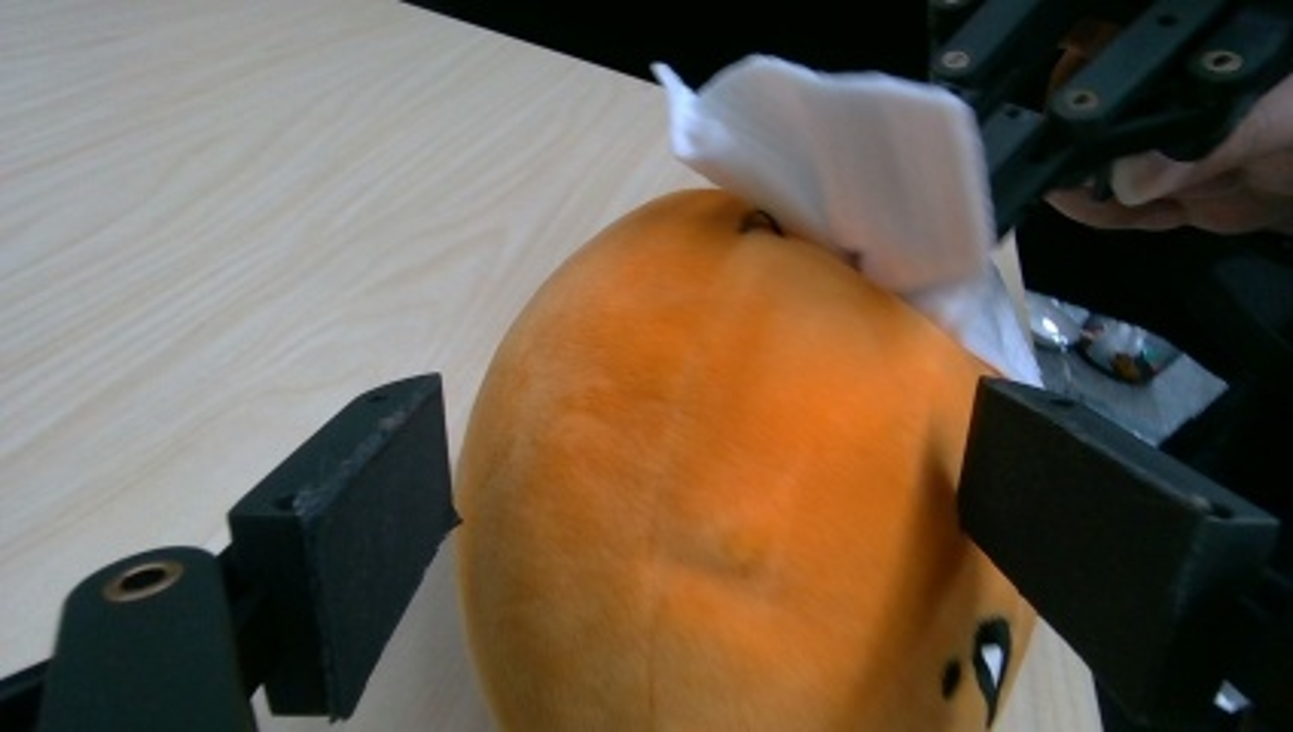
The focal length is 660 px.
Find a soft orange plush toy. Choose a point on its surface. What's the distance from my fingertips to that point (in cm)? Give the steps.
Where the fingertips would meet: at (706, 404), depth ≈ 11.2 cm
Soft orange plush toy: at (724, 574), depth ≈ 9.4 cm
Ahead = object depth − fingertip depth = 9.4 − 11.2 = -1.8 cm
Right of the fingertips ≈ 0.1 cm
Down from the fingertips ≈ 2.3 cm
Total distance = √(ahead² + right² + down²) = √((-1.8)² + 0.1² + 2.3²) = 2.9 cm
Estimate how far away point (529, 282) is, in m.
0.261
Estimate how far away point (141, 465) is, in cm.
17.3
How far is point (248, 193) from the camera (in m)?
0.267
